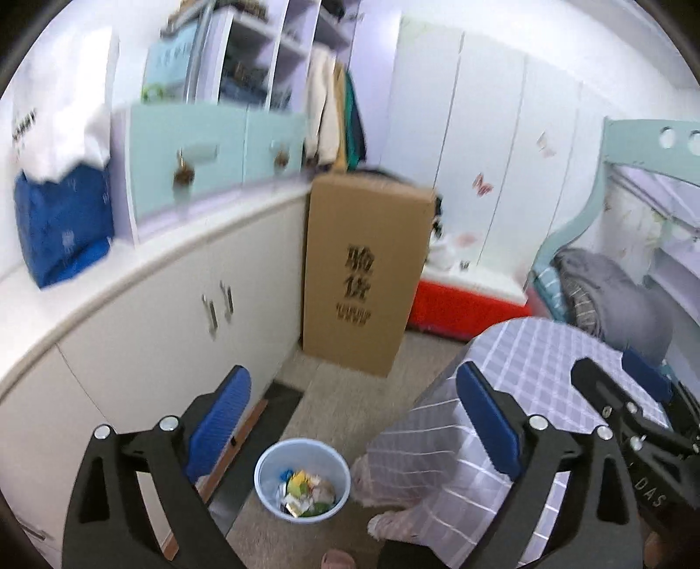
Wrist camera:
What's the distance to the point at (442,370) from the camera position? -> ~1304 millimeters
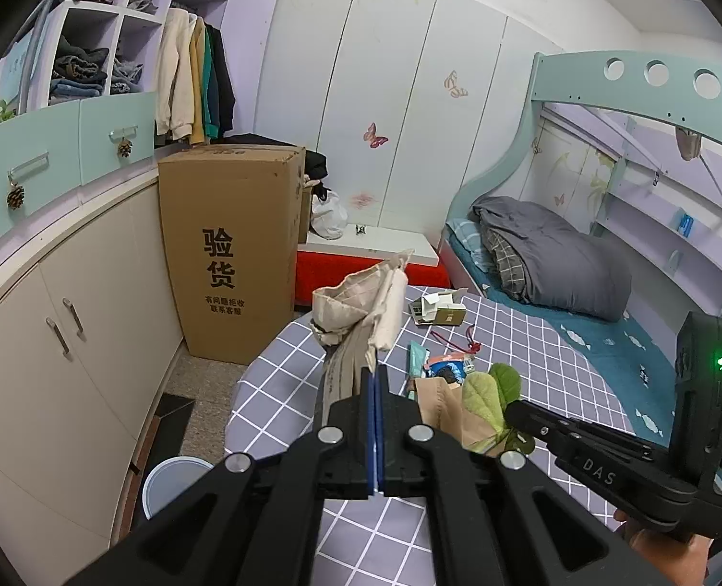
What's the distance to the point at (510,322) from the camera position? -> ~475 millimeters
